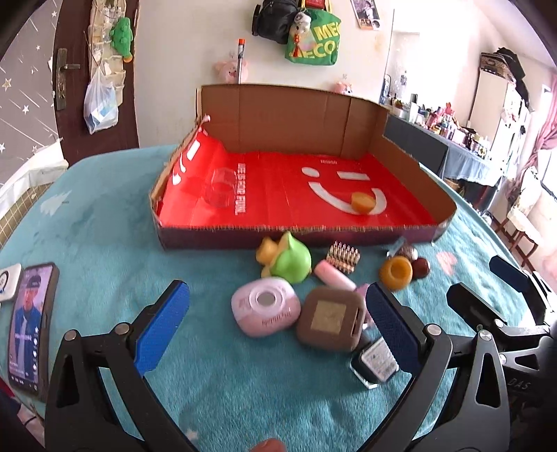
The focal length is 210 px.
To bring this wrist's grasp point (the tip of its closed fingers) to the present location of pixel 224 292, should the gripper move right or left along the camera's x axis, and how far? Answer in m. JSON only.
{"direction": "left", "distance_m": 0.045}

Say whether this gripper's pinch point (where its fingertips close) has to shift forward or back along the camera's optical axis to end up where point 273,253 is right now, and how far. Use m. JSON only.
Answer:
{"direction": "forward", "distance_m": 0.047}

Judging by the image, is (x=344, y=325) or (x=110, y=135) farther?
(x=110, y=135)

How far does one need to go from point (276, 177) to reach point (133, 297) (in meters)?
0.261

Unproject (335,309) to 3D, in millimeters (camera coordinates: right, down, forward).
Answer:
(43, 64, 143)

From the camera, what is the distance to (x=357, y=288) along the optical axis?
0.572 ft

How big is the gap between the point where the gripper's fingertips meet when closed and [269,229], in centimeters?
6.1

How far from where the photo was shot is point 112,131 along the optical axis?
2.757 feet

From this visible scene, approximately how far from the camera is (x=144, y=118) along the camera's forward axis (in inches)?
45.09

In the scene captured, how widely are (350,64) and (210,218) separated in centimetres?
152.6

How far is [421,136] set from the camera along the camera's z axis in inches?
42.52

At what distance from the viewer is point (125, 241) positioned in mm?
202

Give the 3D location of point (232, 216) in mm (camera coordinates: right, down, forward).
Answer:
(-53, -7, 253)

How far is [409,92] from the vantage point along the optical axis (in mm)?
1290

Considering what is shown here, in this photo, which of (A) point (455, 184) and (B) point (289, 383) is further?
(A) point (455, 184)

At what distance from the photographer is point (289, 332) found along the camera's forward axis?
154mm

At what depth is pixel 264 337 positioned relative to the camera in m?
0.149

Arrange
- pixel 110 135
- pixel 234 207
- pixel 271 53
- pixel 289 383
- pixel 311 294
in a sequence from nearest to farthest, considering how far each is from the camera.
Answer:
pixel 289 383, pixel 311 294, pixel 234 207, pixel 110 135, pixel 271 53

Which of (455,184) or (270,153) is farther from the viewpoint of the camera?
(455,184)

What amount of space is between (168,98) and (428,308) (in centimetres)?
155.2

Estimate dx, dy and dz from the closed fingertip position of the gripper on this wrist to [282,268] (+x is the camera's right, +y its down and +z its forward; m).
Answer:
(0.005, 0.003, 0.043)

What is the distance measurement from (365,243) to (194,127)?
306 mm

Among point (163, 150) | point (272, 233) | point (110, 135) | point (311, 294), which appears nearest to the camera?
point (311, 294)

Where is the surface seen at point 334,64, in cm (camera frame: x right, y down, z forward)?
(39.2, -106.0, 112.5)

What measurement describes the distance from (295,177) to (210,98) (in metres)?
0.214

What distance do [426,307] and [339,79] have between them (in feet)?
4.966

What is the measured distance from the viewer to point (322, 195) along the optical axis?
1.003ft
